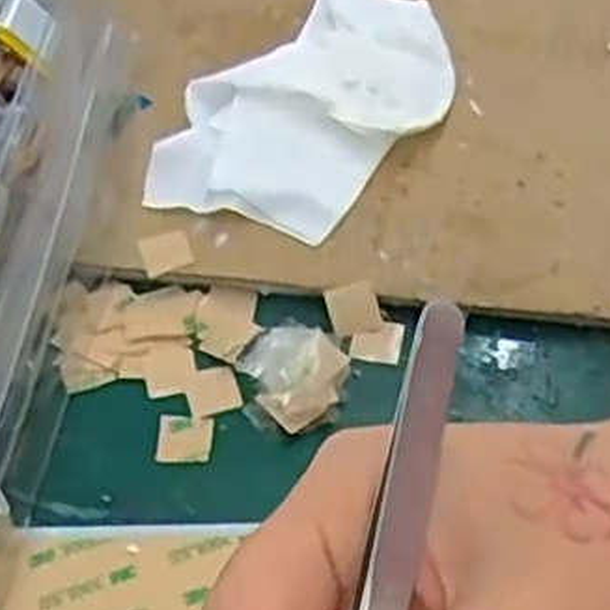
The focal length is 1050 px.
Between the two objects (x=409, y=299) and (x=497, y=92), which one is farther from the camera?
(x=497, y=92)

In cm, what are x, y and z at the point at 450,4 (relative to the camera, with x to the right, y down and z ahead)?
(5.6, -11.4, 41.1)

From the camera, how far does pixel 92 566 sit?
281 mm

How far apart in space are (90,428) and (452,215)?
0.133 m

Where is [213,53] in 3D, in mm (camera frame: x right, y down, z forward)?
(-33, -91, 396)

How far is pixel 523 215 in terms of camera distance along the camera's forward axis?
1.128 ft

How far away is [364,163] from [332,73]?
38mm

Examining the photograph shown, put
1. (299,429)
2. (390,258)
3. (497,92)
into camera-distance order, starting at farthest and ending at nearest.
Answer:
1. (497,92)
2. (390,258)
3. (299,429)

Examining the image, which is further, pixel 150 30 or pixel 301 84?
pixel 150 30

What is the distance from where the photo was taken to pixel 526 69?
0.388m

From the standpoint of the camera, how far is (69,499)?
296mm

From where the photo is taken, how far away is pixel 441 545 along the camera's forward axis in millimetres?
194

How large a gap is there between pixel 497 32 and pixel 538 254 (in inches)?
4.24

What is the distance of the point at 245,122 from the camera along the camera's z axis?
0.361 m

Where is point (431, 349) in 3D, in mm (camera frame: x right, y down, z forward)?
(24, 8, 197)

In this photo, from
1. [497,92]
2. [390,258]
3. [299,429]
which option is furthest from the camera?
[497,92]

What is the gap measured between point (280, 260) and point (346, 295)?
0.025 meters

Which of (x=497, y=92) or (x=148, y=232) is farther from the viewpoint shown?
(x=497, y=92)

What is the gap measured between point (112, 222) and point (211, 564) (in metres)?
0.124

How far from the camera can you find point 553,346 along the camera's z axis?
12.70 inches

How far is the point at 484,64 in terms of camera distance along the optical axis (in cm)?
38.9

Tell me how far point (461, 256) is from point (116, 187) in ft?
0.385

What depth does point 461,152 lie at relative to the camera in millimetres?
359
